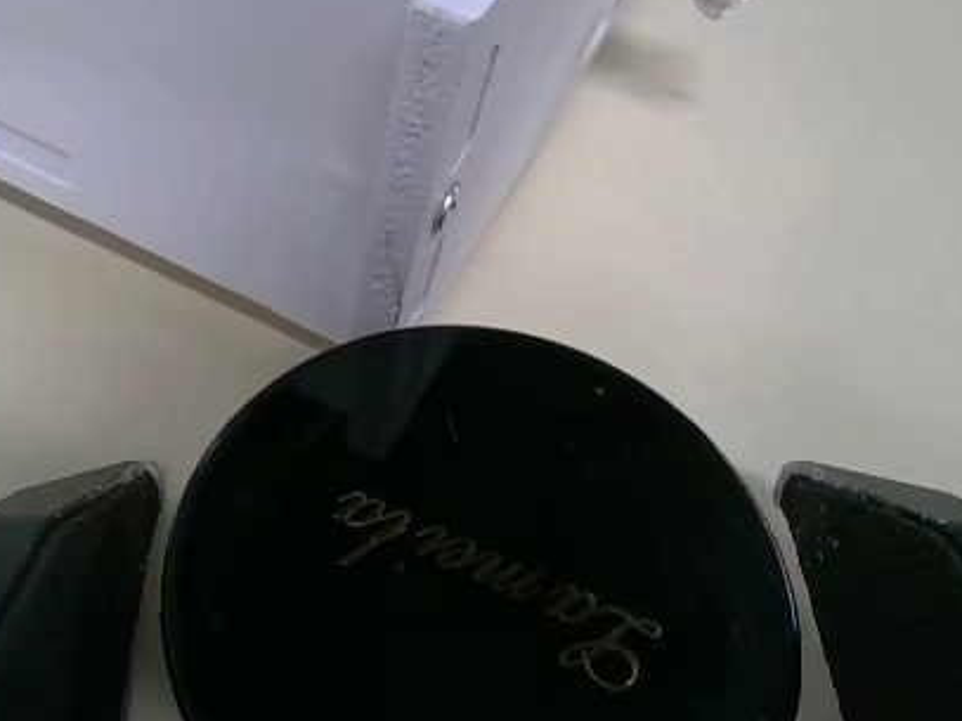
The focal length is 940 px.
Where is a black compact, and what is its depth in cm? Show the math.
Location: (483, 629)
Edges: (164, 633), (797, 633)
Span in pixels = 797 - 164 = 633 px
Physical span: about 5.0 cm
Depth = focal length * physical span / span in pixels = 940 * 5.0 / 633 = 7.4 cm
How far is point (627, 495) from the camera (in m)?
0.082
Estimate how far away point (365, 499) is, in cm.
8.0
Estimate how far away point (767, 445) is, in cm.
11.0
